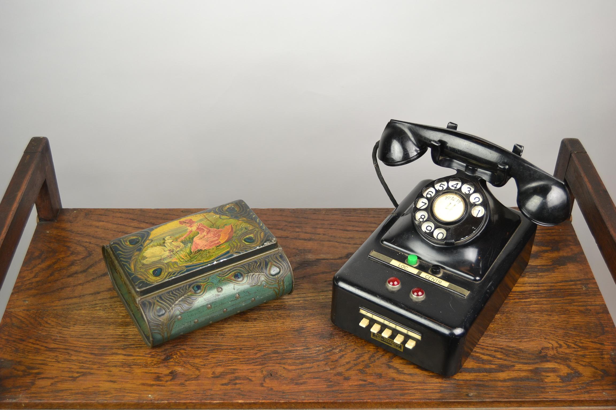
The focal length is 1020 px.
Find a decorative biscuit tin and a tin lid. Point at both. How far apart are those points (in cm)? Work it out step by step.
Decorative biscuit tin: at (197, 270), depth ≈ 109.1 cm
Tin lid: at (191, 246), depth ≈ 112.2 cm
Difference across the image ≈ 2.6 cm
Depth difference = 112.2 - 109.1 = 3.1 cm
Distance = √(difference across the image² + depth difference²) = √(2.6² + 3.1²) = 4.0 cm
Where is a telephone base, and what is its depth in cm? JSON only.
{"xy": [424, 296], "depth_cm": 104.3}
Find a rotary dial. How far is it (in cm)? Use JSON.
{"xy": [450, 210], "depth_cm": 109.8}
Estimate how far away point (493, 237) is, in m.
1.095
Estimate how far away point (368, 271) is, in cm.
107.6
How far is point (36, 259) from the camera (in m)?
1.226
